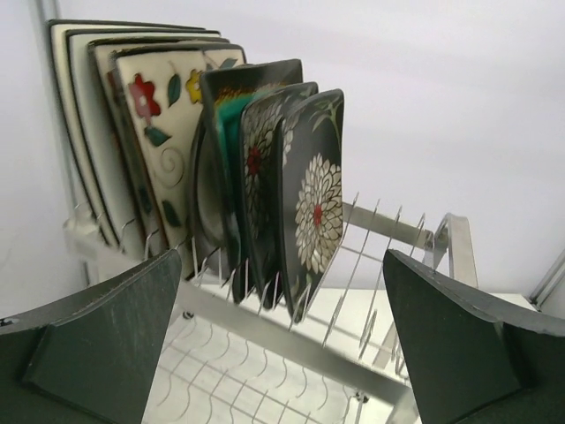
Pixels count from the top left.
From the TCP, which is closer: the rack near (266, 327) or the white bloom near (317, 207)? The rack
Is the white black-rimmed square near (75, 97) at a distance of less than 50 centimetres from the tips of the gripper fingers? Yes
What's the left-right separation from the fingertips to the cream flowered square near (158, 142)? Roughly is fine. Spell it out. Eleven centimetres left
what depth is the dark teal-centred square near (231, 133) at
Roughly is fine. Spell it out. Twenty-eight centimetres
